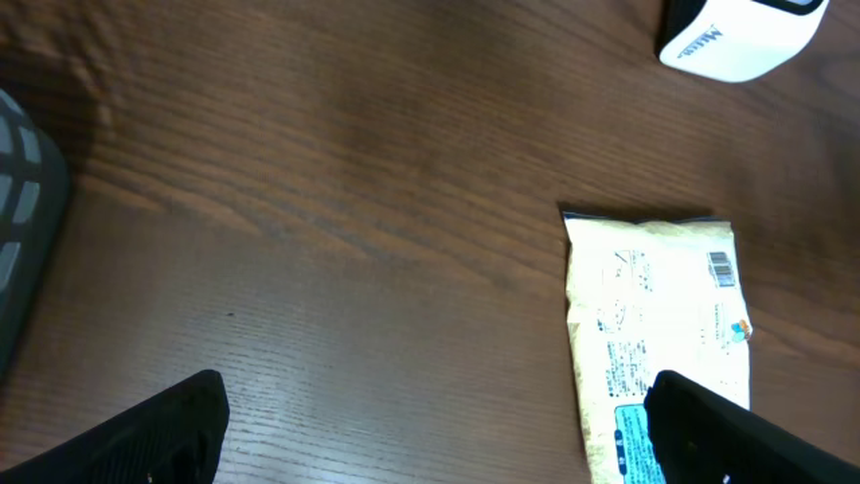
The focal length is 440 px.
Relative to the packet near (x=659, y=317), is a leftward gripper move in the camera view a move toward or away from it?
away from

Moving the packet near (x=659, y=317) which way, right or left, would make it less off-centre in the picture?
left

